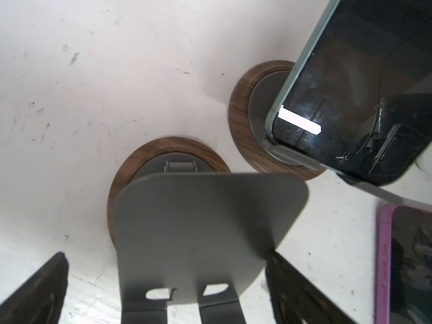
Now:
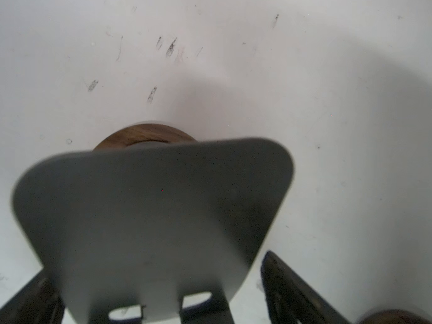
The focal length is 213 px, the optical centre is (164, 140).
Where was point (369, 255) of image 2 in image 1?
[258, 30]
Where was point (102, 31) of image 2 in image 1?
out of view
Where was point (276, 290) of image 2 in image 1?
on the gripper
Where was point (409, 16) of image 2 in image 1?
out of view
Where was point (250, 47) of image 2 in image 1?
out of view
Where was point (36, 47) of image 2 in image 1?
out of view
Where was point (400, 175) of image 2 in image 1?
out of view
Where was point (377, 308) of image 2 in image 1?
[263, 62]
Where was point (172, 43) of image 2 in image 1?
out of view
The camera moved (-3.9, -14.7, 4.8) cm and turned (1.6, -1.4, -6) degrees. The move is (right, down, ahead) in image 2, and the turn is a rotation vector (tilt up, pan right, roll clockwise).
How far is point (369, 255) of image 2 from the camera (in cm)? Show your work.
Same point in image 1: (258, 30)
Lens distortion: small, but non-square pixels can throw off triangulation
Estimated depth ≈ 14.0 cm
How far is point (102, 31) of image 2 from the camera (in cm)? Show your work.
Same point in image 1: out of view, so can't triangulate
Estimated depth ≈ 15.3 cm
